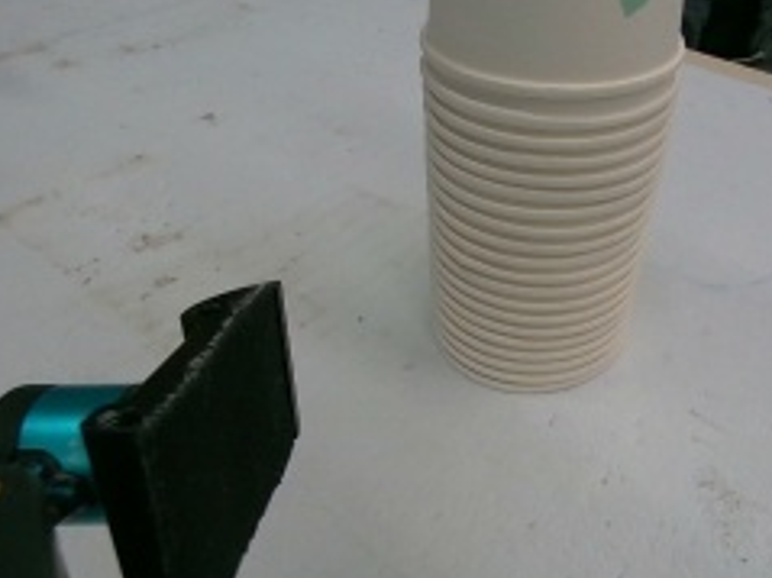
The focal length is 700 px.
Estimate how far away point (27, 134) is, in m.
0.36
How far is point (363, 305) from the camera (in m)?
0.27
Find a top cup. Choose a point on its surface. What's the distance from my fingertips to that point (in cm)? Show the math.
Where the fingertips would meet: at (548, 401), depth ≈ 11.2 cm
Top cup: at (573, 30), depth ≈ 16.0 cm
Ahead = object depth - fingertip depth = 16.0 - 11.2 = 4.8 cm
Right of the fingertips ≈ 1.0 cm
Down from the fingertips ≈ -8.2 cm
Total distance = sqrt(ahead^2 + right^2 + down^2) = sqrt(4.8^2 + 1.0^2 + (-8.2)^2) = 9.6 cm
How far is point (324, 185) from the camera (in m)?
0.33
